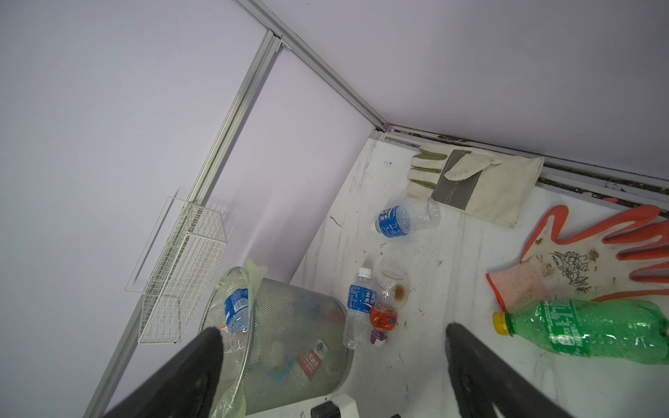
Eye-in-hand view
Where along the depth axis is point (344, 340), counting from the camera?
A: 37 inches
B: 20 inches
B
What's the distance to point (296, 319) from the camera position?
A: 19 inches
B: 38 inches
A
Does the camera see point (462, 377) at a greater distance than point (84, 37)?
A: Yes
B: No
B
